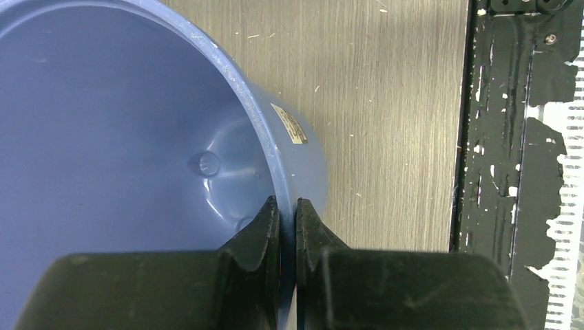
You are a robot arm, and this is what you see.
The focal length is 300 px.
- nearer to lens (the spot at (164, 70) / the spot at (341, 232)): spot at (164, 70)
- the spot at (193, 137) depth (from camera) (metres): 0.286
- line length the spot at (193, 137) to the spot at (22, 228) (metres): 0.143
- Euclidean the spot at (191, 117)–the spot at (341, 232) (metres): 0.246
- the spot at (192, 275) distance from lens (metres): 0.033
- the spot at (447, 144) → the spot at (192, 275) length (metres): 0.392
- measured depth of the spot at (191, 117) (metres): 0.268
